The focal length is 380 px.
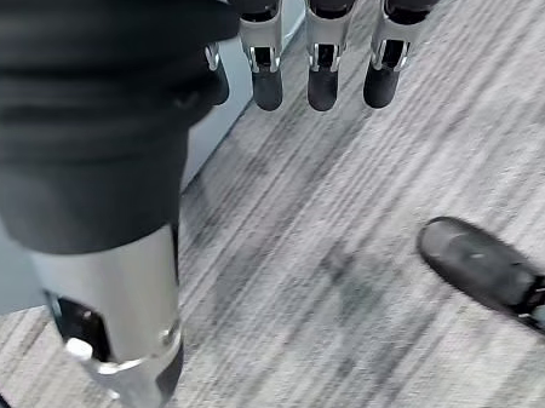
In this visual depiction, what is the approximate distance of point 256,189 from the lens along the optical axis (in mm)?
460

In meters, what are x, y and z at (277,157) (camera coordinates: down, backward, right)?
(-0.055, -0.457, 0.007)

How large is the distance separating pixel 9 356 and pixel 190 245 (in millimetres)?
286

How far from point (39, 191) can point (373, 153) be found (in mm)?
406

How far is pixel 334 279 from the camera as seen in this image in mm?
421

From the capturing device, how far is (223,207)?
468mm

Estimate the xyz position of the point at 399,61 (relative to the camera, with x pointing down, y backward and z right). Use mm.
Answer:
(-58, -152, 51)

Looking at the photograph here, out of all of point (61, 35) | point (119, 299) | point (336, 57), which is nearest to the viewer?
point (61, 35)

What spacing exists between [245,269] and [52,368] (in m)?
0.279

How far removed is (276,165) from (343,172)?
0.262ft

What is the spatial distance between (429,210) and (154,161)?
1.296ft

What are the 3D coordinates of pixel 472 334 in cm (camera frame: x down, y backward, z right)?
(13.4, -38.1, 20.5)

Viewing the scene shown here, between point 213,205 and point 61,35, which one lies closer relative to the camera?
point 61,35

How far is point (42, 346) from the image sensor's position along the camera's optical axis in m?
0.508

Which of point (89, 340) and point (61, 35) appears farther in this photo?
point (89, 340)

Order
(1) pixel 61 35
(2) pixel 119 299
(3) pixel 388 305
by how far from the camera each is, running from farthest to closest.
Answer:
1. (3) pixel 388 305
2. (2) pixel 119 299
3. (1) pixel 61 35

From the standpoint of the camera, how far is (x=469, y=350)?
380 mm

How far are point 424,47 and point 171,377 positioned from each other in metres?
0.449

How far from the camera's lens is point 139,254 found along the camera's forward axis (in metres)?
0.064

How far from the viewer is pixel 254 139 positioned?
46.6 cm

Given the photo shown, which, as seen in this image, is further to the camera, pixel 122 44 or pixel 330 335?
pixel 330 335

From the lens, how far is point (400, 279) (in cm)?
40.4

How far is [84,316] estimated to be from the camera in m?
0.065
